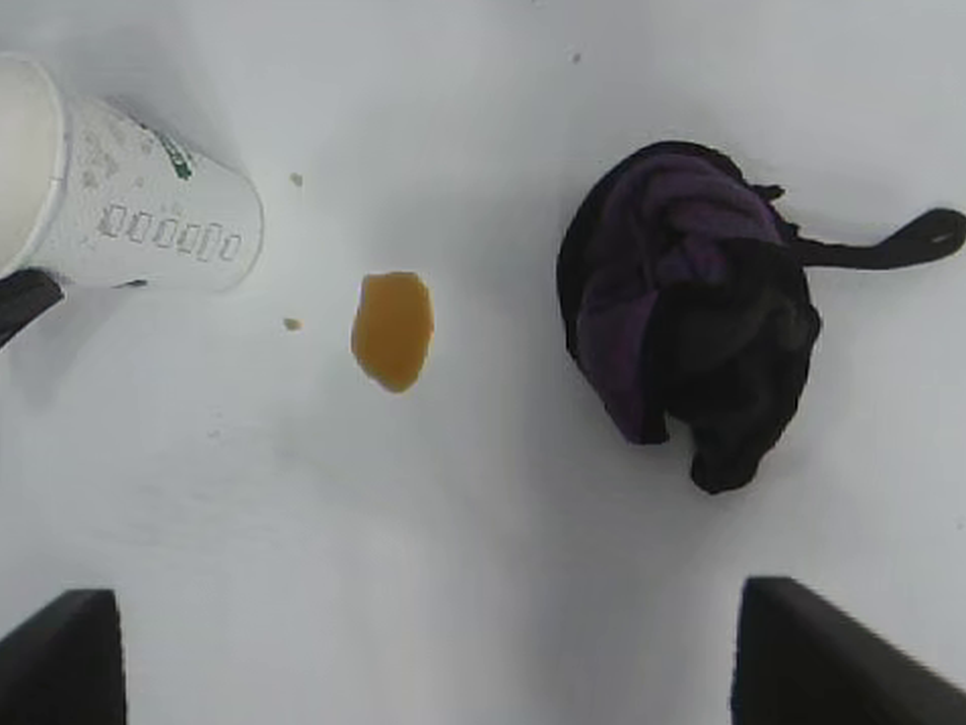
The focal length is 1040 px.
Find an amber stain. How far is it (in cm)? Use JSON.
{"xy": [394, 313], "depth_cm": 41.7}
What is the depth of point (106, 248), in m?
0.377
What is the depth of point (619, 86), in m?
0.375
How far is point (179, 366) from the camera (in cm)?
48.3
